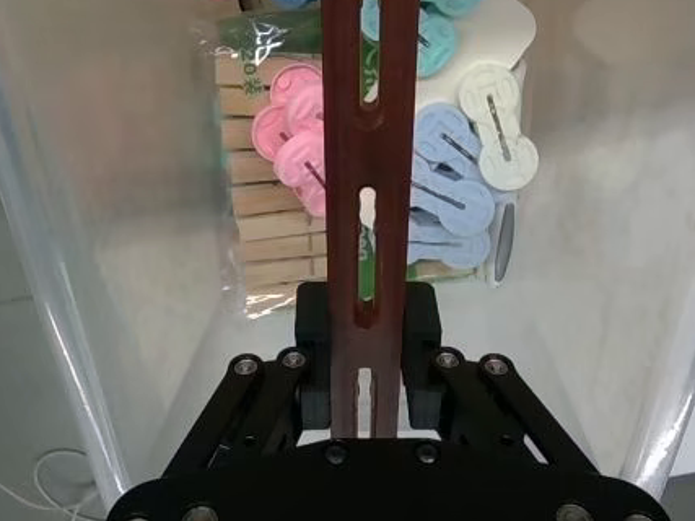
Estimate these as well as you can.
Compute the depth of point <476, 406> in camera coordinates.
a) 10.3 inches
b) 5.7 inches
b
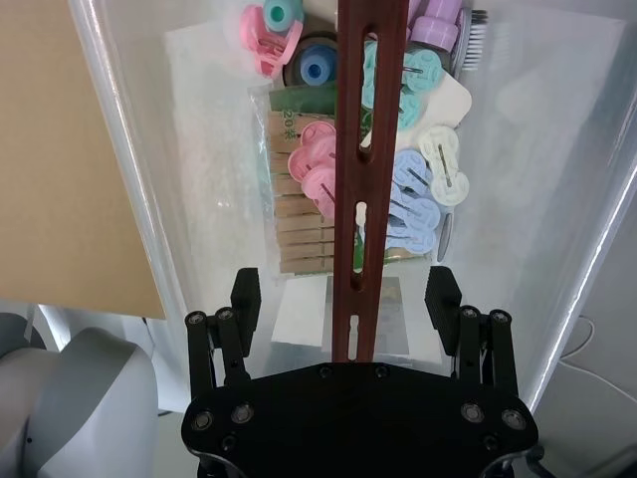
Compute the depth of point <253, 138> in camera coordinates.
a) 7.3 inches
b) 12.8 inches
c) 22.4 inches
b
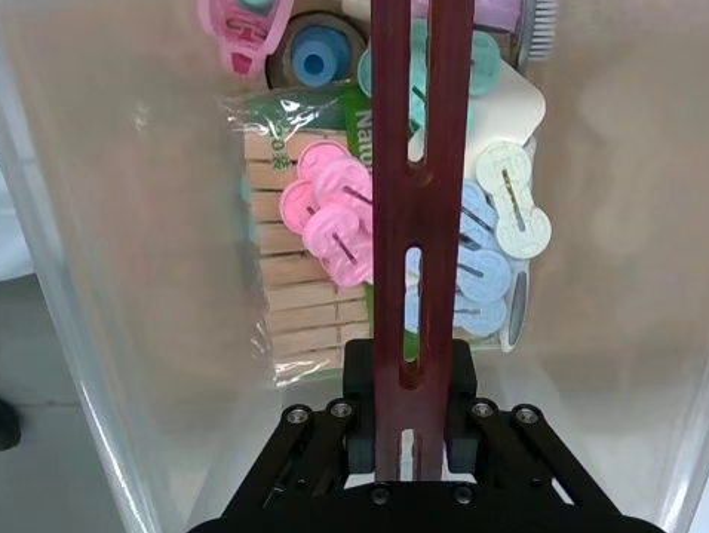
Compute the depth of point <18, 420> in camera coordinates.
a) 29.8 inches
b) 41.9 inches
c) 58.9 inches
b
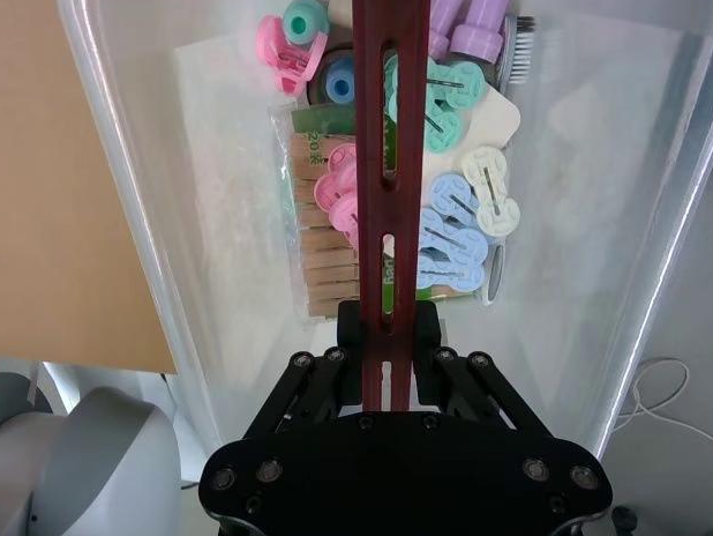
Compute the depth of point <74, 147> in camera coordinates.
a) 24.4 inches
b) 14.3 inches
b
